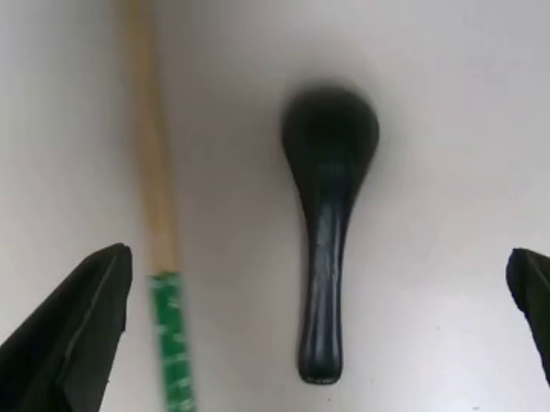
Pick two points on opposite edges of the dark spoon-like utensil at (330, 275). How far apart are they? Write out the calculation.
Physical size ≈ 15.0 cm
Edges: (330, 87), (330, 383)
Size in pixels = 383 - 87 = 296 px
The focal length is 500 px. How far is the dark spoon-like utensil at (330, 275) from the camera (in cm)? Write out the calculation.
Distance from the camera = focal length * physical size / size in pixels = 500 * 15.0 / 296 = 25.3 cm
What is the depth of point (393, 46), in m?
0.25
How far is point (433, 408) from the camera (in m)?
0.26
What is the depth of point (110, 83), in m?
0.25
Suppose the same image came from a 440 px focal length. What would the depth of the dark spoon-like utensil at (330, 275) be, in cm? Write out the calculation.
Distance from the camera = focal length * physical size / size in pixels = 440 * 15.0 / 296 = 22.3 cm
